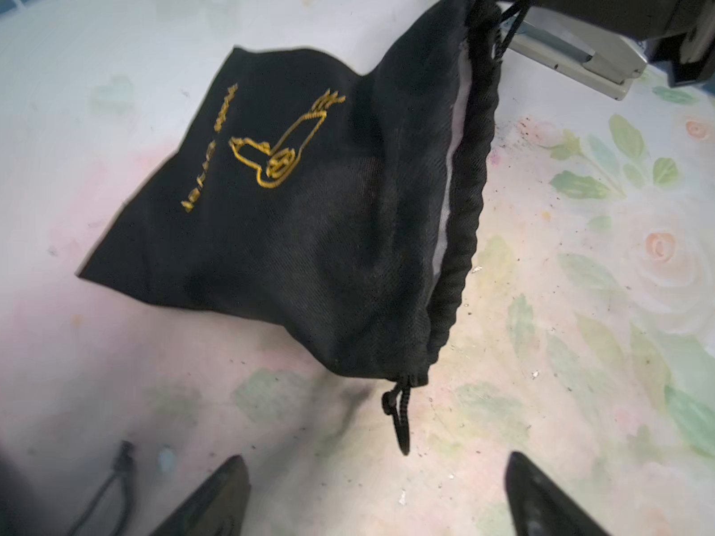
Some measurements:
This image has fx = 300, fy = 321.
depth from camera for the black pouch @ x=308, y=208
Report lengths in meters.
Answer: 0.148
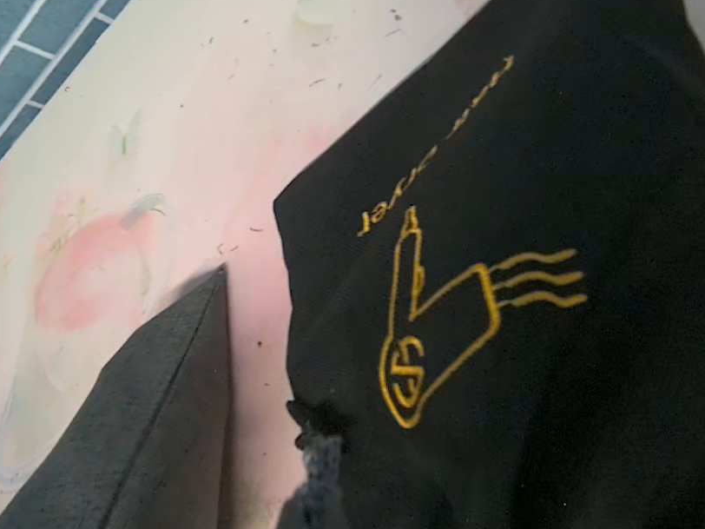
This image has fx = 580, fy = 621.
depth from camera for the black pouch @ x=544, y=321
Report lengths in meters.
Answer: 0.143
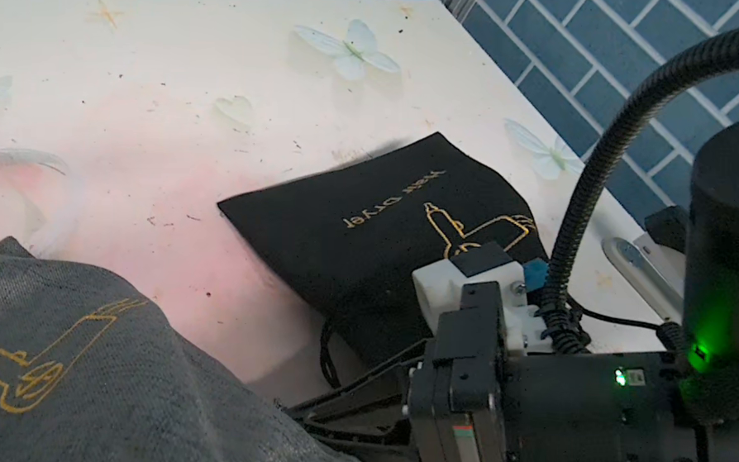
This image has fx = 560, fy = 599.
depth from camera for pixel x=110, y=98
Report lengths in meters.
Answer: 0.392
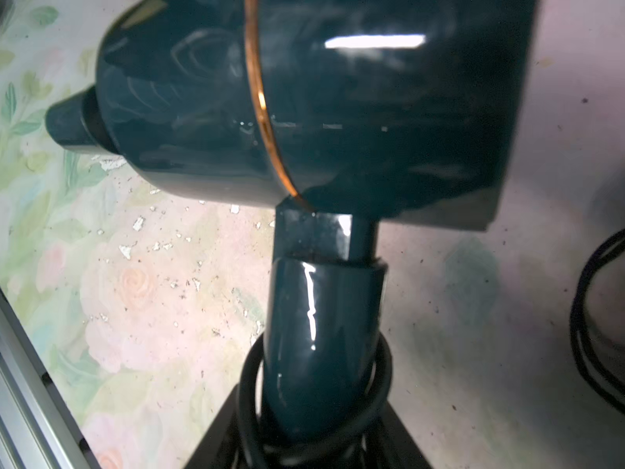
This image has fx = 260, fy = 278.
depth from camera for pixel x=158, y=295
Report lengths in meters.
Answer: 0.209
